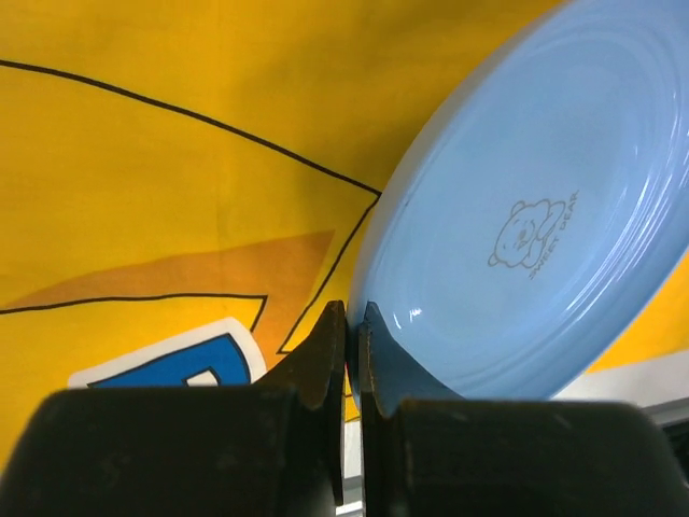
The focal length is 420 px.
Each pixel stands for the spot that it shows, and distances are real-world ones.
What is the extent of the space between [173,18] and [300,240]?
0.090 meters

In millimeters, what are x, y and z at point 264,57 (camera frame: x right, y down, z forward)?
(-29, -67, 139)

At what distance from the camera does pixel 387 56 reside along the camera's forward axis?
152 millimetres

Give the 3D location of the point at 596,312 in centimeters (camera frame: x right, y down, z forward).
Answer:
(13.3, 2.9, 22.4)

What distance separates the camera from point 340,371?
9.0 centimetres

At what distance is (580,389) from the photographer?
328 millimetres

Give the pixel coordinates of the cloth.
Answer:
(163, 162)

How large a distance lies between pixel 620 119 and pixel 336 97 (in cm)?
11.3

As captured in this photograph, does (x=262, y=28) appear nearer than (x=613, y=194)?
Yes

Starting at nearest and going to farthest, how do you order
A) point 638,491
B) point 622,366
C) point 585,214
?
point 638,491 < point 585,214 < point 622,366

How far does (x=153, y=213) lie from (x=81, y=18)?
0.062 meters

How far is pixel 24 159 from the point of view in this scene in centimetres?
13.1

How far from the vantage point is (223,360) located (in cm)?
19.8

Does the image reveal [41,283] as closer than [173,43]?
No

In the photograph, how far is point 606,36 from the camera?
136mm

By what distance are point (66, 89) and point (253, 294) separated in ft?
0.324

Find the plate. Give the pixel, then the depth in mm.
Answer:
(528, 215), 174 mm

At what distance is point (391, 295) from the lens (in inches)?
6.13

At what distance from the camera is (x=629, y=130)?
6.74 inches
